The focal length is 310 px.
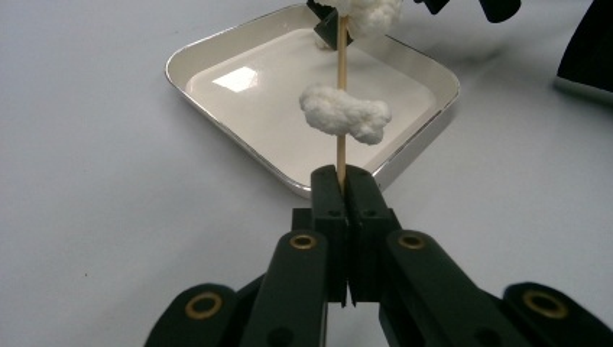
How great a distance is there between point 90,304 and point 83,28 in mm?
222

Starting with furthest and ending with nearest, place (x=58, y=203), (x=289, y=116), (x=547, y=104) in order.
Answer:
(x=547, y=104)
(x=289, y=116)
(x=58, y=203)

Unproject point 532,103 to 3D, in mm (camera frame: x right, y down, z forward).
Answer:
(169, -53, 233)

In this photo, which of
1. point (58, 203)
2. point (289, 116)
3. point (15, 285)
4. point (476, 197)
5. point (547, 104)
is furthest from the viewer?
point (547, 104)

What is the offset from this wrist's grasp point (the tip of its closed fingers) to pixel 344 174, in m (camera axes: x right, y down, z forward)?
(0.003, -0.007, -0.012)

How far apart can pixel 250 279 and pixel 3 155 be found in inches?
5.80

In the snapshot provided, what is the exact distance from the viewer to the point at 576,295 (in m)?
0.14

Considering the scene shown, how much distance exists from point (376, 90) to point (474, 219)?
4.25 inches

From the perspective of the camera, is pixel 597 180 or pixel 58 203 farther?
pixel 597 180

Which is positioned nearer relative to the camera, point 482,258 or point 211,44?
point 482,258

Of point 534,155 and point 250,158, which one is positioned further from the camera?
point 534,155

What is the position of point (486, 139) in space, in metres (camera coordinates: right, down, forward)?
(0.117, -0.022, 0.204)

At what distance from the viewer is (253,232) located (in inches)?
5.82

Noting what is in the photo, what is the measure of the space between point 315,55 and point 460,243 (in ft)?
0.55

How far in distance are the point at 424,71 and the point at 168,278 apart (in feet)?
0.68

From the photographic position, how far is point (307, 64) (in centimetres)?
23.4

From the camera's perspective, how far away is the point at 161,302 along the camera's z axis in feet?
0.41

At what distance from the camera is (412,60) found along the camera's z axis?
0.749ft

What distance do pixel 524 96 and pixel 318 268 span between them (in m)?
0.25

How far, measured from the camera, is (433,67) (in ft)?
0.72

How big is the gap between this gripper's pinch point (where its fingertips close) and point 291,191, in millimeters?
54

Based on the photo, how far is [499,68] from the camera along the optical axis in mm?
260

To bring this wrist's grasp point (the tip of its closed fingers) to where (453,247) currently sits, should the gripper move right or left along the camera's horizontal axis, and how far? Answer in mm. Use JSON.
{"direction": "right", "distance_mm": 62}

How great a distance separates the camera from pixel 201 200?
0.16 m

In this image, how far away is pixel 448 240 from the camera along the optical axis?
0.15 meters

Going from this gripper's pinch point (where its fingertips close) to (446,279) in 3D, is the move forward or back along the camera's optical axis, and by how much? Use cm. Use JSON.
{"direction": "back", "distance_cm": 5.8}

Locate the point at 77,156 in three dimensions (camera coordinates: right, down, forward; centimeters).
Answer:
(-12.2, -0.9, 16.6)
